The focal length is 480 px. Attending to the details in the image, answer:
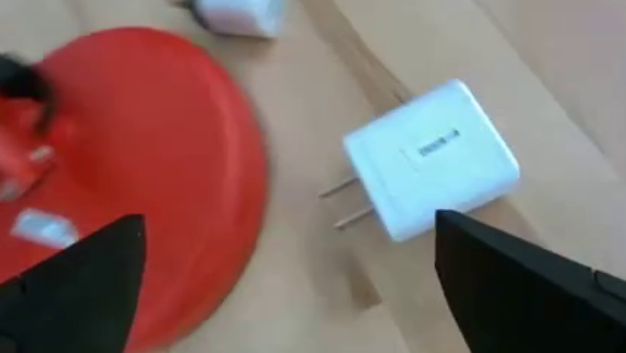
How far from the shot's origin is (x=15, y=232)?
7.59 inches

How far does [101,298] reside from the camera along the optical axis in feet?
0.259

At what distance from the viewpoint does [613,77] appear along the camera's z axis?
18.3 centimetres

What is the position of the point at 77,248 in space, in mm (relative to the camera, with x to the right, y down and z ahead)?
(-42, 13, 82)

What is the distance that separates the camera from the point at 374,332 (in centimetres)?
17.9

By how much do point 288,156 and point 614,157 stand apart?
116mm

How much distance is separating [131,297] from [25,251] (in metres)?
0.128

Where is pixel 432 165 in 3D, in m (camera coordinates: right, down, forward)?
(0.038, -0.004, 0.161)

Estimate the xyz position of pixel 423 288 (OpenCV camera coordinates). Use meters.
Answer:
(0.038, 0.040, 0.179)

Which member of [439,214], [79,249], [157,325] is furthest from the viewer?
[157,325]

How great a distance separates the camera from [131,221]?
96 mm

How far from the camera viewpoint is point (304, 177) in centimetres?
20.0

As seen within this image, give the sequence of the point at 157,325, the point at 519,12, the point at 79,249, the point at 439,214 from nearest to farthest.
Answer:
the point at 79,249 → the point at 439,214 → the point at 157,325 → the point at 519,12

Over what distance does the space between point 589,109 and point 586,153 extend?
0.054 feet

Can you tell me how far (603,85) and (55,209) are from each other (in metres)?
0.215

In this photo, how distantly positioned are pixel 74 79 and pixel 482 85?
17.4cm

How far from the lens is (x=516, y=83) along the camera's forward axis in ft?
0.623

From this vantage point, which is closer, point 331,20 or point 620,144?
point 620,144

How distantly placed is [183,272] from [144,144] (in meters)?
0.054

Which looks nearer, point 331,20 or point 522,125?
point 522,125

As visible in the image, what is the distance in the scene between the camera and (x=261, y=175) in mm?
194

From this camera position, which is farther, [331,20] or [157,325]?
[331,20]

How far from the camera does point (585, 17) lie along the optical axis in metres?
0.191
